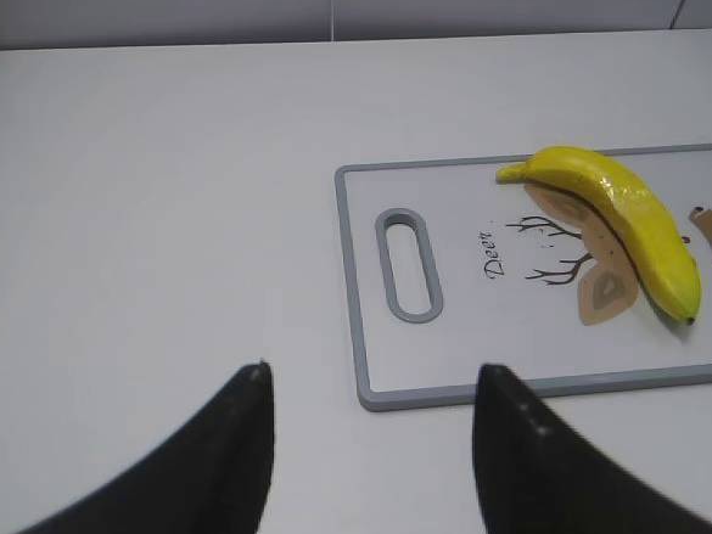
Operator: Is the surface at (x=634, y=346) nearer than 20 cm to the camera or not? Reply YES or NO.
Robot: NO
